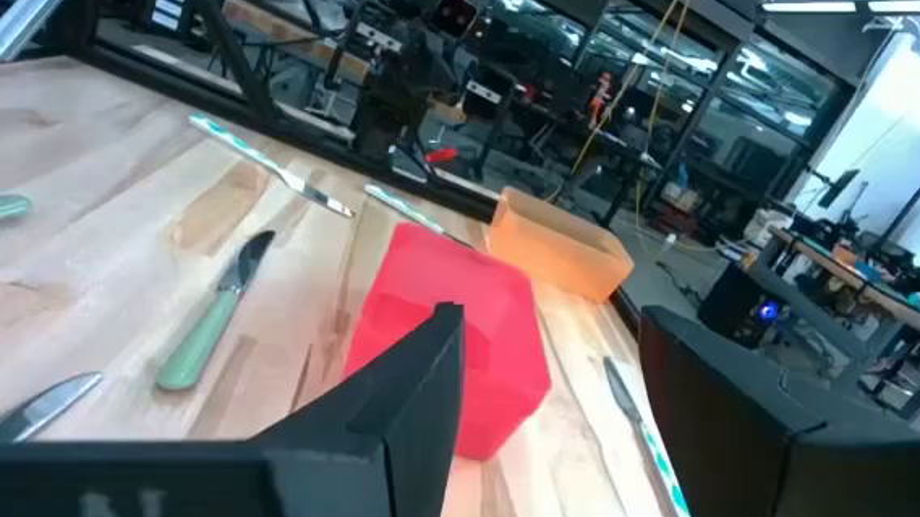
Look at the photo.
Q1. Can you tell me how I should move the hand, sideways, vertically and forward or back, to get to the slim utensil at (185, 365)? Give it in centimeters. Positive means left and up and forward.
A1. 19.4, -11.1, 15.2

Q2. Give the two-axis move, ignoring depth, that centers the gripper on the silver blade at (26, 418). Give it in centimeters. Count left and up as positive.
A2. 22.5, -9.8

Q3. How much further along its pointing direction must the tool tip go to reach the level of the silver blade at (26, 418)? Give it in centimeters.
A3. 9.1

